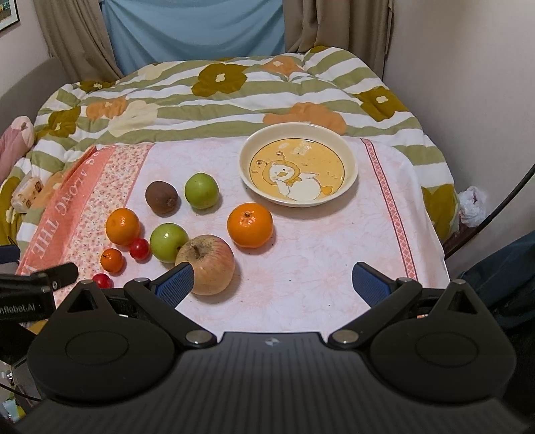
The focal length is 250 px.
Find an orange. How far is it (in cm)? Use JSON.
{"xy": [250, 225], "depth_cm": 30.9}
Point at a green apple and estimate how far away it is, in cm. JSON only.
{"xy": [201, 191], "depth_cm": 35.0}
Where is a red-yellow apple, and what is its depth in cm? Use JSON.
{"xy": [205, 263], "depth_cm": 25.7}
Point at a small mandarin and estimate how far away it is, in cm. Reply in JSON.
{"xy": [112, 260], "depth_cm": 29.9}
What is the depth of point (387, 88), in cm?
94.1
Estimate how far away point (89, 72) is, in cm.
113.7
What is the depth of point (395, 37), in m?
1.029
